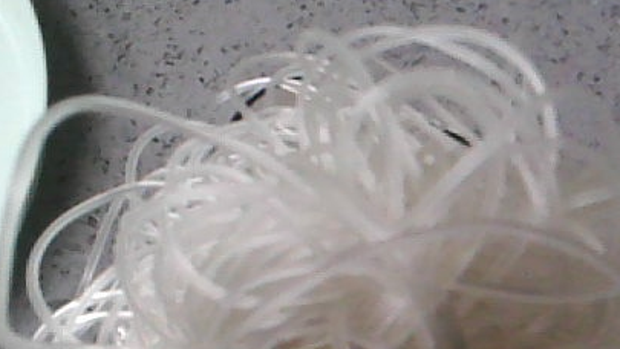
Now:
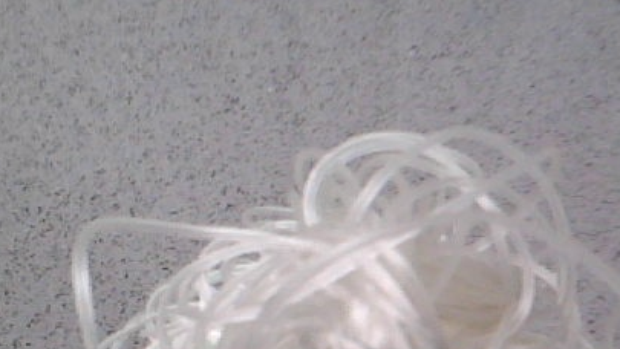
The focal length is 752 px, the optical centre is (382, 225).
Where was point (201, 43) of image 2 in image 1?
out of view
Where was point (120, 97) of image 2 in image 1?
out of view
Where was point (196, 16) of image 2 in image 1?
out of view
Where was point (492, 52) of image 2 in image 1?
out of view
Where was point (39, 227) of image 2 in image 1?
out of view
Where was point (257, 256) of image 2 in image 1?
moved
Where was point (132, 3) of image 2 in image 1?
out of view
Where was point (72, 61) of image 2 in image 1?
out of view
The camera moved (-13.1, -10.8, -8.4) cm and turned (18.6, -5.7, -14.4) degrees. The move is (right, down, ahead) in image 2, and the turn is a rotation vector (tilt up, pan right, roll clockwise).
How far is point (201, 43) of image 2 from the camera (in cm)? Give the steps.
Same point in image 1: out of view, so can't triangulate
Depth ≈ 48.1 cm
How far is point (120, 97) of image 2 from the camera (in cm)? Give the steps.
Same point in image 1: out of view, so can't triangulate
Depth ≈ 45.2 cm
